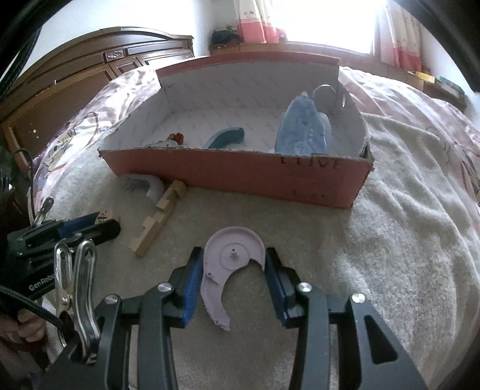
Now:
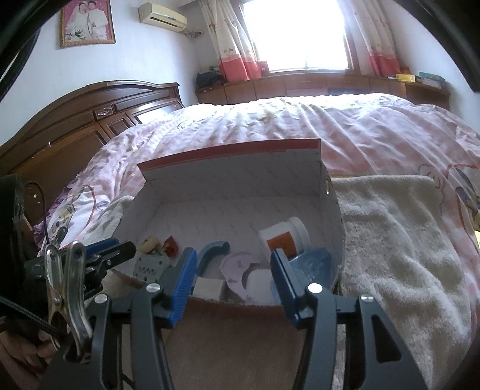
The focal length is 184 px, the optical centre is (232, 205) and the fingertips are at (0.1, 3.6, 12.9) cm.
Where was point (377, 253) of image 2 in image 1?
[392, 169]
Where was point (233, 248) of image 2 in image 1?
[248, 137]
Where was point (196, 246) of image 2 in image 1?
[209, 135]
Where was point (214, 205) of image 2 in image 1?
[230, 111]
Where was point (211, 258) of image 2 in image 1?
[224, 144]
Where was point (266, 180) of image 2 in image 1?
[285, 91]
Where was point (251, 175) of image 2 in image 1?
[272, 84]
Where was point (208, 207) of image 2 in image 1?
[223, 113]
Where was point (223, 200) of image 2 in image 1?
[240, 108]
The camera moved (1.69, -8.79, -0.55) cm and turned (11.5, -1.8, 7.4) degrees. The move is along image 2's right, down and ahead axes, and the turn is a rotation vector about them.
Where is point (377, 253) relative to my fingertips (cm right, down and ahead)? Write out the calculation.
Same point in image 1: (392, 169)
Lens distortion: too large to triangulate
Estimated depth ≈ 15.2 cm
Right of the camera ≈ 16.2 cm
Down from the camera ≈ 5.3 cm
From the fingertips = (right, down, depth) − fingertips = (16.2, 5.3, 15.2) − (0.1, 3.6, 12.9) = (16.1, 1.7, 2.3) cm
If I closed now, would that point be between the fingertips? no
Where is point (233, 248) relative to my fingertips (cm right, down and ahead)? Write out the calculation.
Same point in image 1: (248, 137)
Lens distortion: small
With the camera's turn undone = (248, 137) rotated by (-11.5, 1.8, -7.4) degrees = (247, 175)
Parallax in y = 175 − 248 = -73 px
Pixels from centre = 175 − 205 = -30 px
Depth = (focal length × move down − pixels from centre × move ahead) / parallax = (184 × (-8.79) − (-30) × (-0.55)) / (-73) = (-1617.36 − 16.5) / (-73) = -1633.86 / (-73) = 22.4 cm
Right of the camera ≈ 0.2 cm
Down from the camera ≈ 5.4 cm
From the fingertips = (right, down, depth) − fingertips = (0.2, 5.4, 22.4) − (0.1, 3.6, 12.9) = (0.1, 1.8, 9.5) cm
If I closed now, would that point be between the fingertips? no
